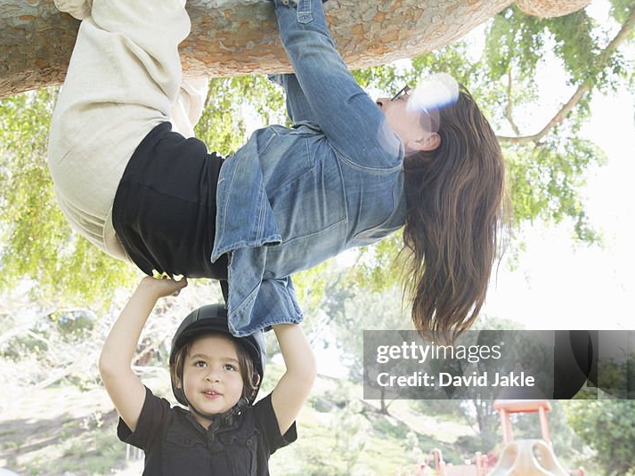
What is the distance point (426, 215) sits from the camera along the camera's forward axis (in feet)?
4.44

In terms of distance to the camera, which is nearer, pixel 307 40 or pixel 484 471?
pixel 307 40

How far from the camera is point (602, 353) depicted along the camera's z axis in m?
7.95

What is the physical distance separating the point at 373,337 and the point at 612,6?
5.90m

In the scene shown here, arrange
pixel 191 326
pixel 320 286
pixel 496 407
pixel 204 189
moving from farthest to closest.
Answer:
pixel 496 407, pixel 320 286, pixel 191 326, pixel 204 189

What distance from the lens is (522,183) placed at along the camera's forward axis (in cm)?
489

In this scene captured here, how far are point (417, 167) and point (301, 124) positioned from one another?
25 cm

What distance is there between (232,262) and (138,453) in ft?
33.8

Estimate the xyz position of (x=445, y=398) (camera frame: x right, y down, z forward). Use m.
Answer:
(1.85, 2.33, 10.26)

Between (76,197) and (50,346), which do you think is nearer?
(76,197)

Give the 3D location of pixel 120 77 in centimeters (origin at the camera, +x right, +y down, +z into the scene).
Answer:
(-33, -27, 118)

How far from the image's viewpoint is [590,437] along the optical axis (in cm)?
958

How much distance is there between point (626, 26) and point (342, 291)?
241 inches

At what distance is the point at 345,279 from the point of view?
579cm

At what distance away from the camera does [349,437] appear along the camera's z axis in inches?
409

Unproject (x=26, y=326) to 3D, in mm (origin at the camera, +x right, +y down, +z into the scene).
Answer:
(-3415, 1043, 8029)

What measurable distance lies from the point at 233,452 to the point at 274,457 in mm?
9343

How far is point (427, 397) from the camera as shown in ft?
33.8

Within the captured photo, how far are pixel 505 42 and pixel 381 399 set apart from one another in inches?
271

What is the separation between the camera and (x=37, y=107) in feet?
15.3

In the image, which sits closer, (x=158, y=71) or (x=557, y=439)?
(x=158, y=71)

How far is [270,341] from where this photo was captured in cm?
935

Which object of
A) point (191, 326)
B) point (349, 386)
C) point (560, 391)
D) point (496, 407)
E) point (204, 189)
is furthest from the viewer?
point (349, 386)
